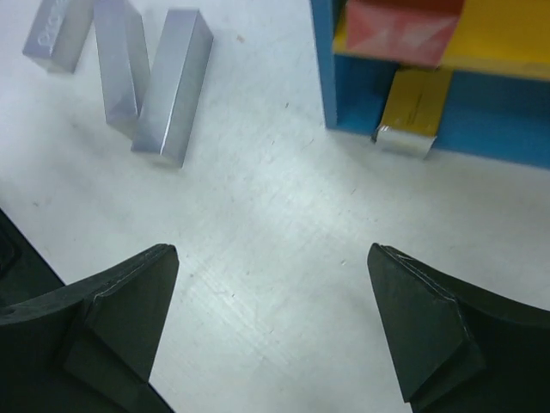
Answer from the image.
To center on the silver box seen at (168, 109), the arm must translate left.
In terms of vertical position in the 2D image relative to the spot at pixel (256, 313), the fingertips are further up.
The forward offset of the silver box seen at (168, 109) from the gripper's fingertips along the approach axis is 21.6 cm.
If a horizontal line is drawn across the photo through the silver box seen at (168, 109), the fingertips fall below it.
